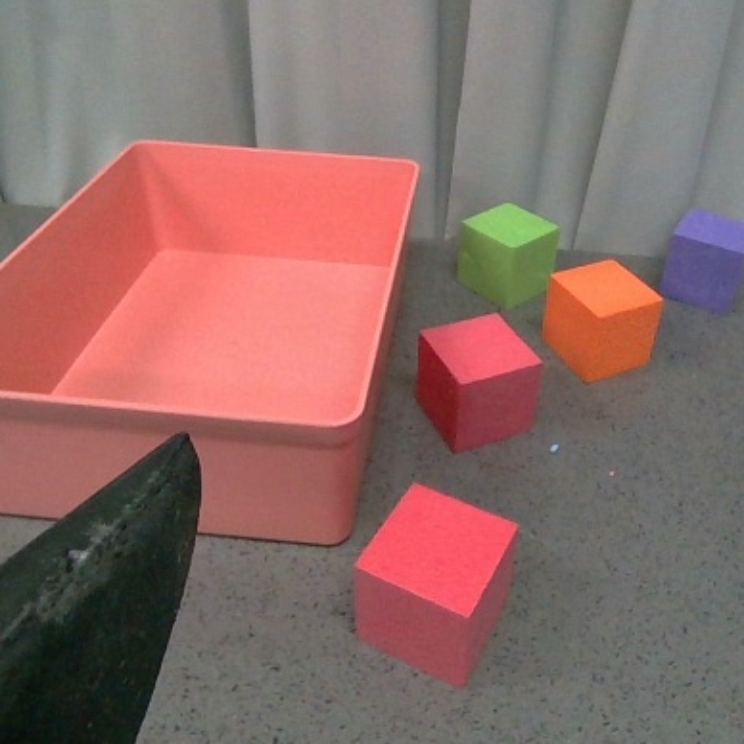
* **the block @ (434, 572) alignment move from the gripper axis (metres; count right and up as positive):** (-0.012, -0.206)
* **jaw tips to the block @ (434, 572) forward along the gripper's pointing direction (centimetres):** 16.6
